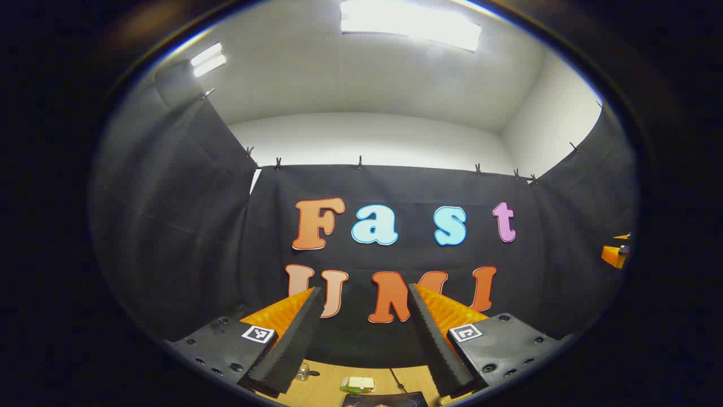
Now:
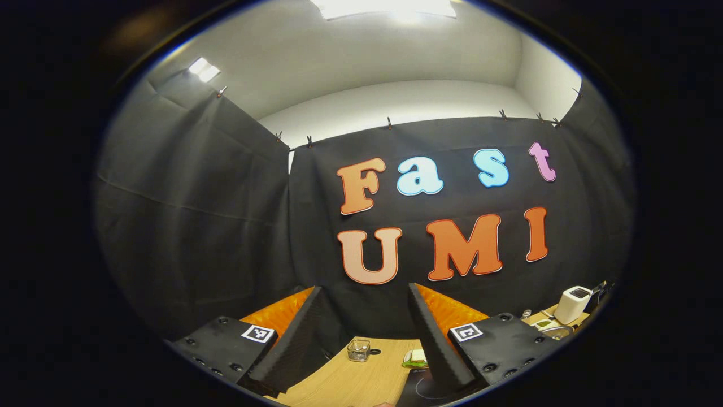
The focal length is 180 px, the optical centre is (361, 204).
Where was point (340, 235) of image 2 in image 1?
[288, 267]
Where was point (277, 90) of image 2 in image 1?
[269, 97]
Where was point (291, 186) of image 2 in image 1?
[250, 208]
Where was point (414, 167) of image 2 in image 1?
[373, 215]
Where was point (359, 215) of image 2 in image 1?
[310, 252]
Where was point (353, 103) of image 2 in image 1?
[335, 129]
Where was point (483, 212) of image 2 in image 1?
[431, 268]
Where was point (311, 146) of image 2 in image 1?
[278, 168]
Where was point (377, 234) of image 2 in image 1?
[324, 274]
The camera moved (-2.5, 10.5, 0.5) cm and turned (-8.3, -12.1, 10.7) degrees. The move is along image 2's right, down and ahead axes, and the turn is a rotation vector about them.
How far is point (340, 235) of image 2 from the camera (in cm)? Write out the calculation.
In image 1: (288, 267)
Lens distortion: too large to triangulate
Estimated depth: about 89.0 cm
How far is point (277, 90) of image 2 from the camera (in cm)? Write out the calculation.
In image 1: (269, 97)
Lens distortion: too large to triangulate
Estimated depth: about 177.6 cm
